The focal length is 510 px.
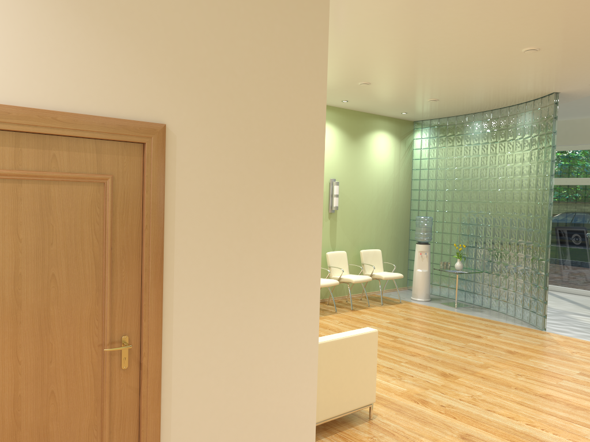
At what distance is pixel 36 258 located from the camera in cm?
210

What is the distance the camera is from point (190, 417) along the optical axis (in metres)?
2.59

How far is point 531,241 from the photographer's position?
7.63m

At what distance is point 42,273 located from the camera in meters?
2.11

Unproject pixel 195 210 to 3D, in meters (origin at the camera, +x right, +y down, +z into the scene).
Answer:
(-0.49, -0.05, 2.54)

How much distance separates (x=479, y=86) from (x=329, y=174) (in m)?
2.83

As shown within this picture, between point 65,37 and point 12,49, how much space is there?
211mm

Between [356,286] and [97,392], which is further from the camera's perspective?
[356,286]

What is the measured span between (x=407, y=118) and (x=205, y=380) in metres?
8.11

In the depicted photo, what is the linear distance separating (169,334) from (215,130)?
1039 mm

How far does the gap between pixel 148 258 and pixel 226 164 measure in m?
0.63

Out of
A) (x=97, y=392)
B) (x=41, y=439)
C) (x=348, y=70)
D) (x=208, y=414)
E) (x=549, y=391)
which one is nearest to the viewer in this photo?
(x=41, y=439)

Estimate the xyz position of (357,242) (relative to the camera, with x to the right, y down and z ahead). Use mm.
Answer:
(1133, 381, 9259)

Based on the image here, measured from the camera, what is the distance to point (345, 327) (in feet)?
23.2

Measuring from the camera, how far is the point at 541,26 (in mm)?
4475

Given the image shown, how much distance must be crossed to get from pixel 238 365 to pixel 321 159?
1277mm

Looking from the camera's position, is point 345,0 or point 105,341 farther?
point 345,0

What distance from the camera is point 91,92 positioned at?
2.19m

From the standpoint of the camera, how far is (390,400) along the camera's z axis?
4564mm

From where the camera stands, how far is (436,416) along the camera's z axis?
4.25 metres

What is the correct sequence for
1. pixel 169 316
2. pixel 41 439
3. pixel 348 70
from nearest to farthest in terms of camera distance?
1. pixel 41 439
2. pixel 169 316
3. pixel 348 70

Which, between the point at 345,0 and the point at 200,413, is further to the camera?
the point at 345,0

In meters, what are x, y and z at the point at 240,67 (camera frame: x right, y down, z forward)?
(-0.28, -0.80, 2.66)
